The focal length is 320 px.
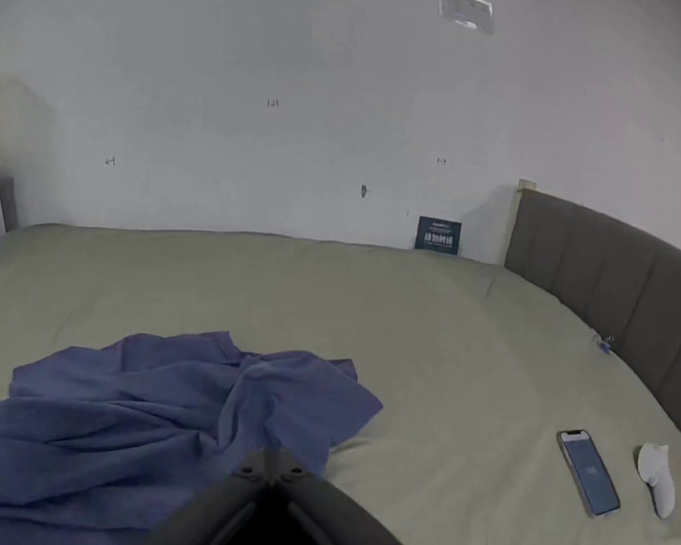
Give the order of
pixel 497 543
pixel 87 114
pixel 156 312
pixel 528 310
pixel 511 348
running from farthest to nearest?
1. pixel 87 114
2. pixel 528 310
3. pixel 511 348
4. pixel 156 312
5. pixel 497 543

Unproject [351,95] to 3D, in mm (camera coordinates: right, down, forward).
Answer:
(60, -611, 1014)

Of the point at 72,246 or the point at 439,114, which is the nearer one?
the point at 72,246

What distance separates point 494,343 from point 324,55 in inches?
39.75

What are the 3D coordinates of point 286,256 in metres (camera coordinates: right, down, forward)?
(-0.150, -0.045, 0.881)

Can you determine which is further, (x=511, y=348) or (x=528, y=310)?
(x=528, y=310)

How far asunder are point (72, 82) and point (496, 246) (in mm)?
1861

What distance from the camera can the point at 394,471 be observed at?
0.296 metres

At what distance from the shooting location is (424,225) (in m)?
1.198

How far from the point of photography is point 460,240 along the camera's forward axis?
1.228 m

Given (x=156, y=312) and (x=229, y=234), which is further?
(x=229, y=234)

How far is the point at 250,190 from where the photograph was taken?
43.13 inches

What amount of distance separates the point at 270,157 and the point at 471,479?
1070 millimetres

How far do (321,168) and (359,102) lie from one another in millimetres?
271

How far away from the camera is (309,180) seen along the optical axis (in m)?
1.105

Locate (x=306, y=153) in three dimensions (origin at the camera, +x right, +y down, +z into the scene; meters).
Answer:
(-0.106, -0.417, 1.072)

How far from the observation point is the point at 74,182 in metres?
0.985

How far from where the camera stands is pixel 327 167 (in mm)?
1095

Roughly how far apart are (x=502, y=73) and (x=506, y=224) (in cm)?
59.8

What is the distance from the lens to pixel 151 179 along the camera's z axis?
3.395ft

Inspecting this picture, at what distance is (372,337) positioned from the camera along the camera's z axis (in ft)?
1.765

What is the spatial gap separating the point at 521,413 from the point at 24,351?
775 mm

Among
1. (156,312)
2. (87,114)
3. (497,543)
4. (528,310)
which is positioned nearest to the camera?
(497,543)
